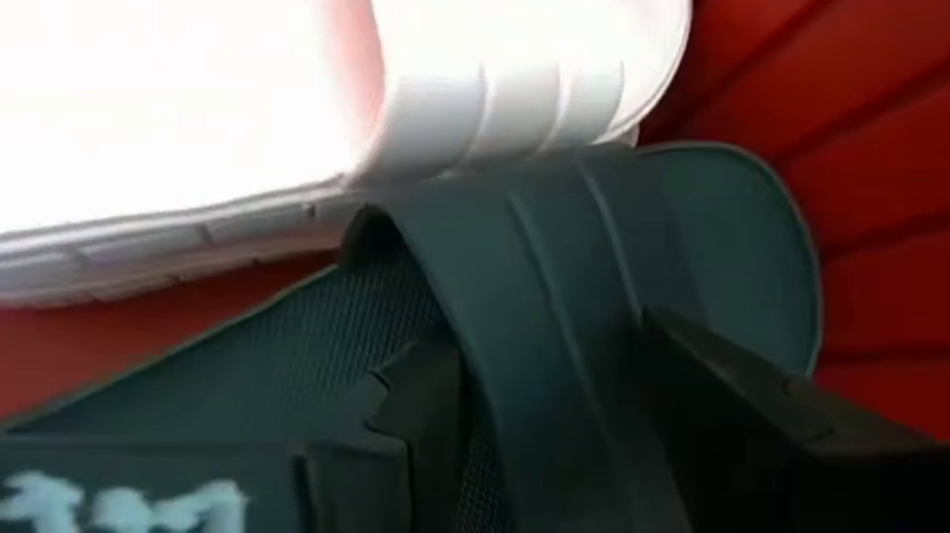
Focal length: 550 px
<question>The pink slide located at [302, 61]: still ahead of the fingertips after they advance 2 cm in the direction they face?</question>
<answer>Yes.</answer>
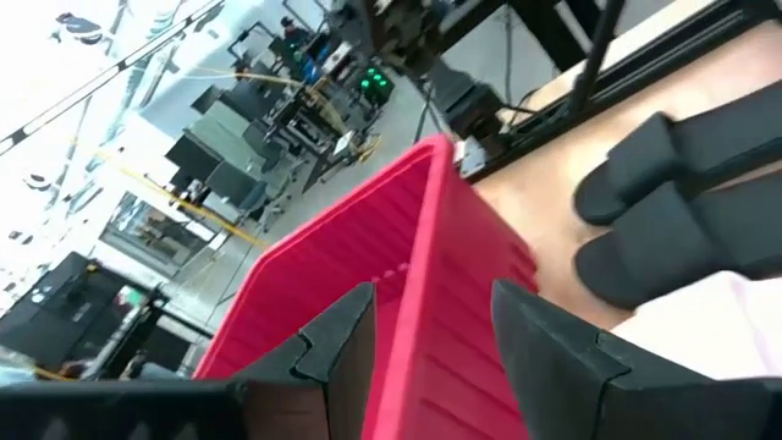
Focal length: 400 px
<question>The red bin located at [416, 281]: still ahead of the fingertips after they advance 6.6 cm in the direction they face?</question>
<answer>Yes.</answer>
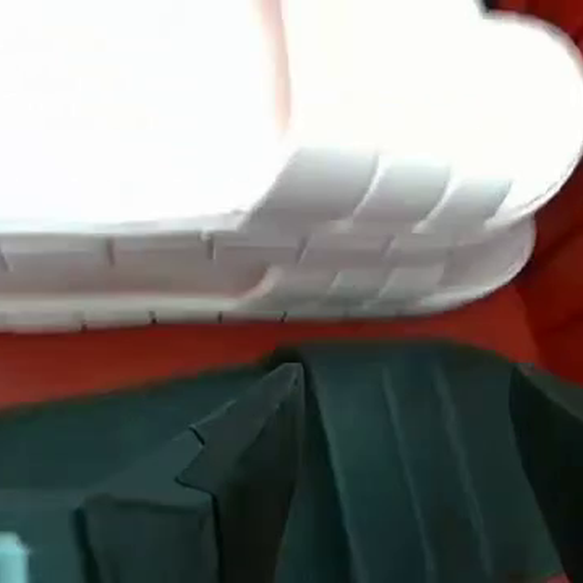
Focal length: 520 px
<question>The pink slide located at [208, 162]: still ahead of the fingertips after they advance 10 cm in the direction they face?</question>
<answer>No.</answer>
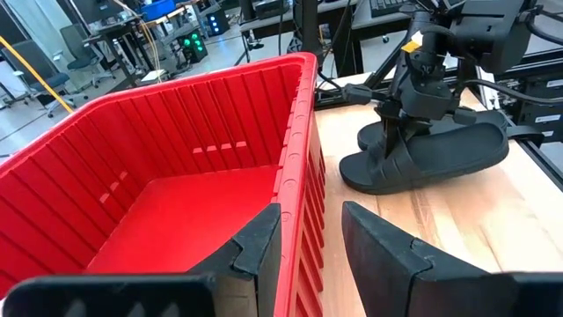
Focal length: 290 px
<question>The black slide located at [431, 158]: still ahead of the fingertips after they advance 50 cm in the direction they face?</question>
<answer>No.</answer>
